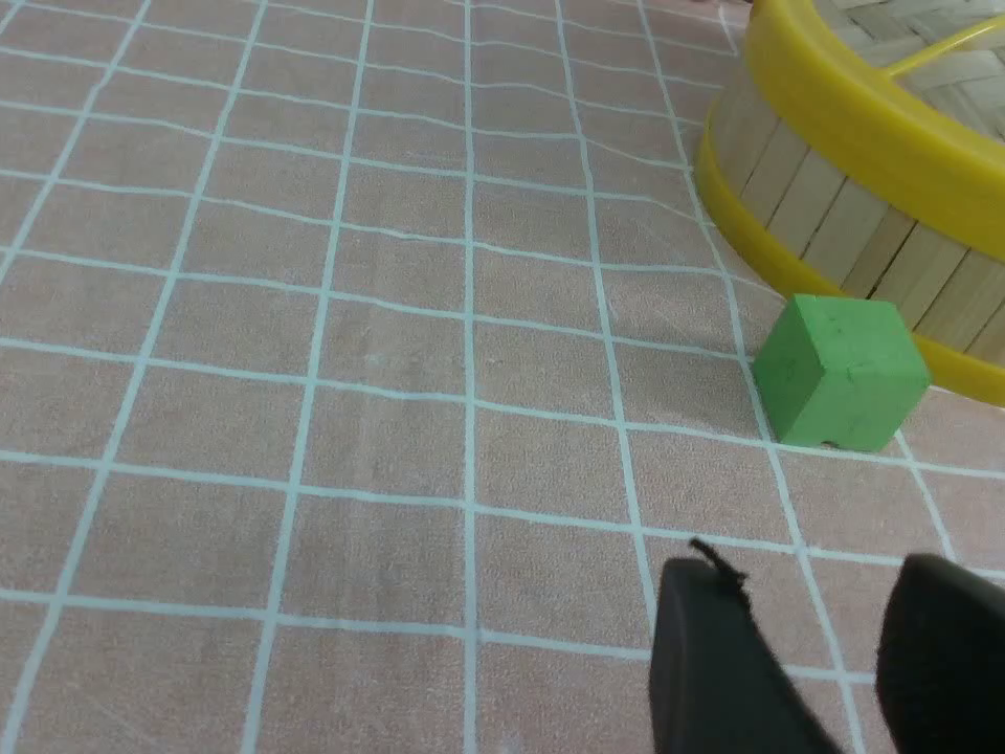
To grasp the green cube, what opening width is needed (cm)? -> approx. 5.4 centimetres
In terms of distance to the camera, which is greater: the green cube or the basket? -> the basket
